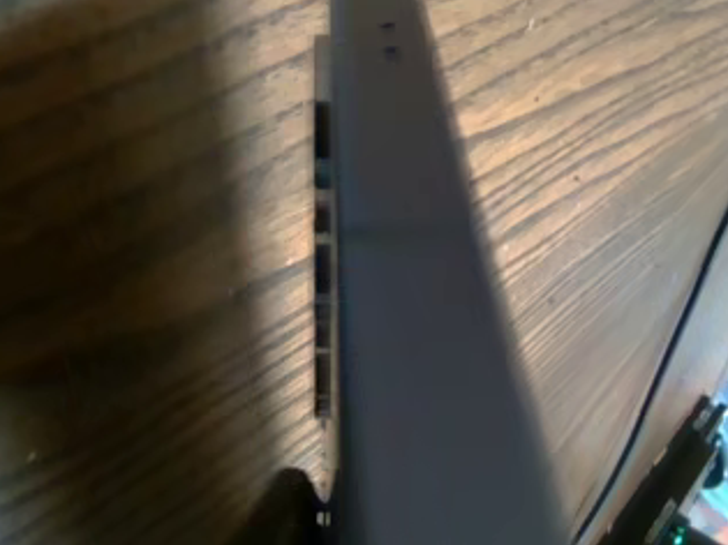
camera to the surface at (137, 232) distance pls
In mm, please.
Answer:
about 95 mm
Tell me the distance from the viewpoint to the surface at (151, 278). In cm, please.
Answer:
about 10.0 cm
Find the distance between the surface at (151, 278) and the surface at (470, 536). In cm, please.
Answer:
about 6.7 cm
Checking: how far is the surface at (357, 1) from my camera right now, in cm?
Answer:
about 9.1 cm
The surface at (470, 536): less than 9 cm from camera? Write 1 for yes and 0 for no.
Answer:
1
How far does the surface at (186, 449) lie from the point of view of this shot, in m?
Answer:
about 0.120 m
